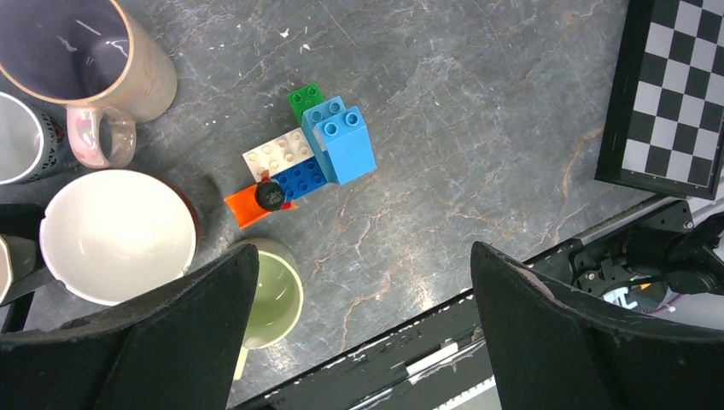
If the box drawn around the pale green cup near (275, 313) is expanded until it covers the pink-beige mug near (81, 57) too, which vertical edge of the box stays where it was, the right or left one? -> right
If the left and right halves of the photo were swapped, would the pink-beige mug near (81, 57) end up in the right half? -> yes
